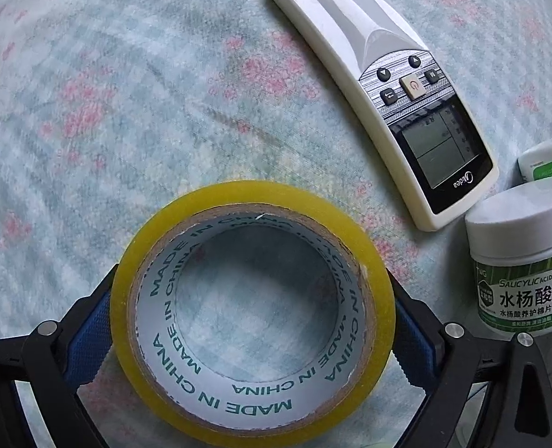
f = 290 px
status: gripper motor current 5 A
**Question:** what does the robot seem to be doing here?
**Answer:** it seems to be picking up or putting down a roll of tape.

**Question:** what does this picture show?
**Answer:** it shows a gripper around a roll of yellow tape on a floral cloth, with a white remote and a white-capped container nearby.

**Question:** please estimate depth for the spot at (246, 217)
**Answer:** 9 cm

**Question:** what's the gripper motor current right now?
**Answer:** 5 A

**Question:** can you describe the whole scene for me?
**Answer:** a roll of yellowish tape lies on a pale blue-green floral cloth, with black gripper fingers on either side of it. above it is a white remote control with a small screen and a few buttons. at the right edge there's a white-capped container with a green label, and part of another container behind it.

